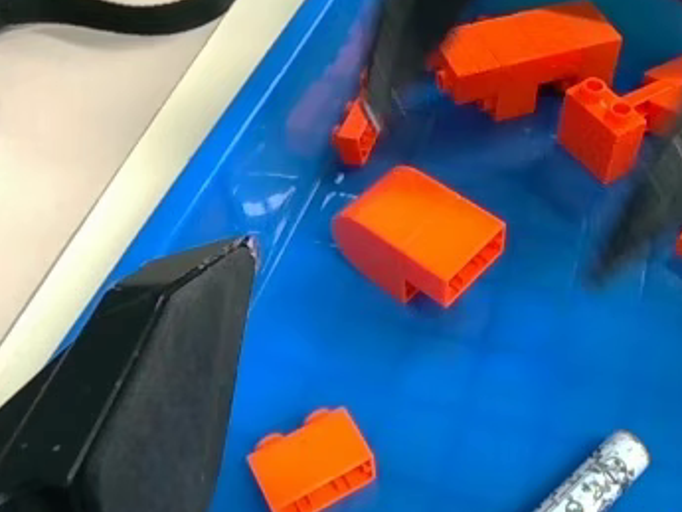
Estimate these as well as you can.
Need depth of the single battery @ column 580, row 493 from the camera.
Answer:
about 7.7 in
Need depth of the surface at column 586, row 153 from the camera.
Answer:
about 11.0 in
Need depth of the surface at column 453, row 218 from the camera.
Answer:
about 9.4 in
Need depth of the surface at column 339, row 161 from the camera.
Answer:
about 11.8 in
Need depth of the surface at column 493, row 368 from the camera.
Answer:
about 9.3 in
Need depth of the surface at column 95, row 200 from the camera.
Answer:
about 11.8 in
